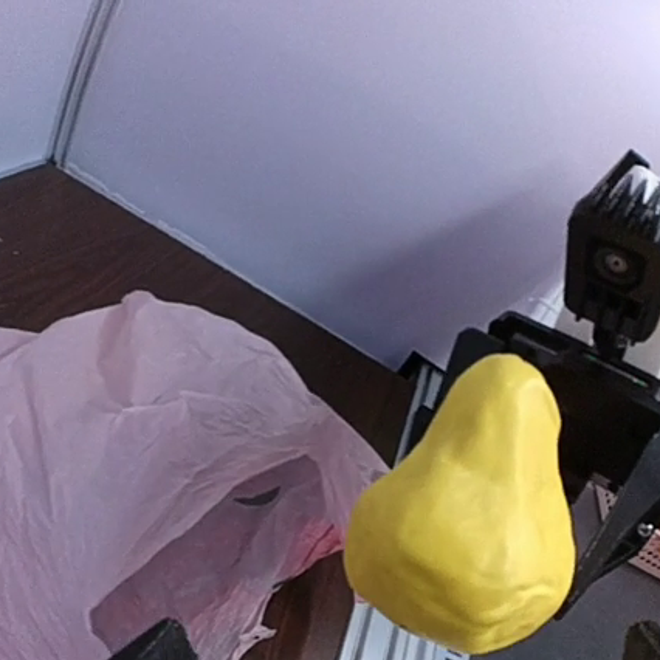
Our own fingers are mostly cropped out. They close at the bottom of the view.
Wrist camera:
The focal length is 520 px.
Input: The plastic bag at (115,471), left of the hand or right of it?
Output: Left
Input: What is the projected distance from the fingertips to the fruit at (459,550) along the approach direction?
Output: 3.1 cm
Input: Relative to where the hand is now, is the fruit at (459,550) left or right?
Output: Right
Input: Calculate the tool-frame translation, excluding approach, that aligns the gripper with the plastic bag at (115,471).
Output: Left: 13.6 cm, down: 3.8 cm
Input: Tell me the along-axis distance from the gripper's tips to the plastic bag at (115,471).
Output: 11.7 cm
